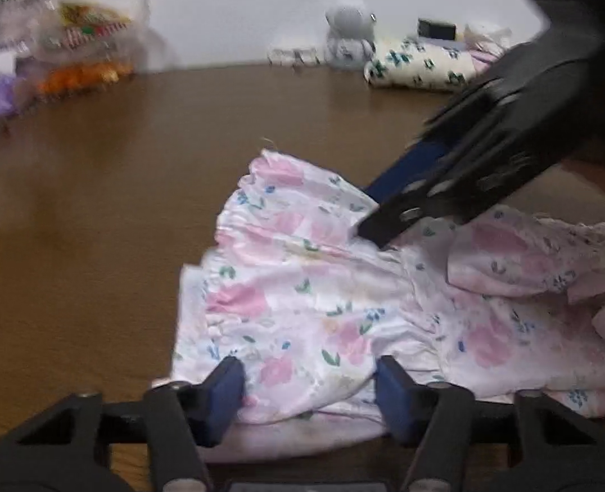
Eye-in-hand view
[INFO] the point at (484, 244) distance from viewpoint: 188 mm.
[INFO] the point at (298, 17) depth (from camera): 712 mm.
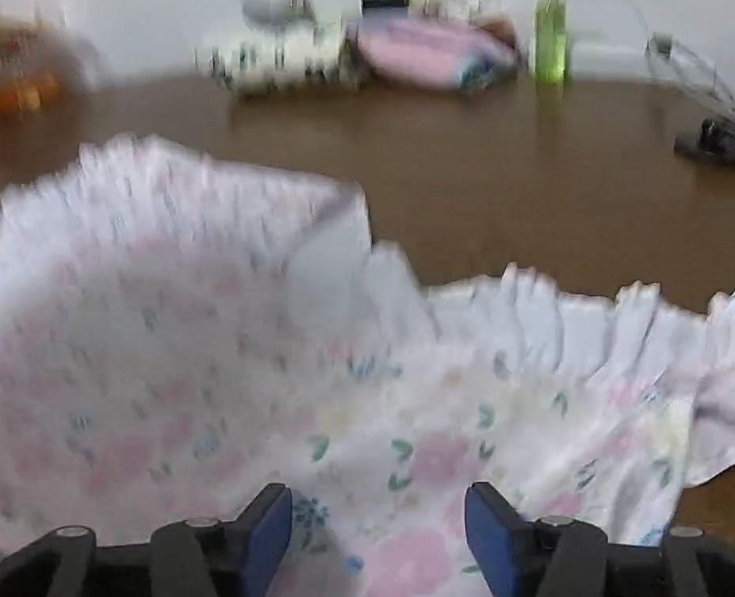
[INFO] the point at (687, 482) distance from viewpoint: 148 mm.
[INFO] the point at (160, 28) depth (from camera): 828 mm.
